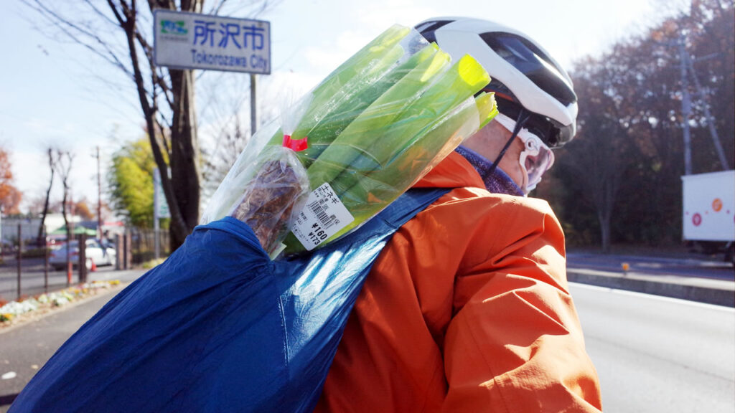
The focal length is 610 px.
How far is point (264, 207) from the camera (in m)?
1.009
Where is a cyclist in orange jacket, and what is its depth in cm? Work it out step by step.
Position in the image: (478, 262)
Edges: (442, 409), (527, 38)
Size in pixels = sqrt((527 - 442)**2 + (409 - 38)**2) = 381 px
Physical size ~ 62.0 cm
Depth = focal length * physical size / size in pixels = 610 * 62.0 / 381 = 99.3 cm
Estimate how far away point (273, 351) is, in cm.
85.8
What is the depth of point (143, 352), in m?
0.843
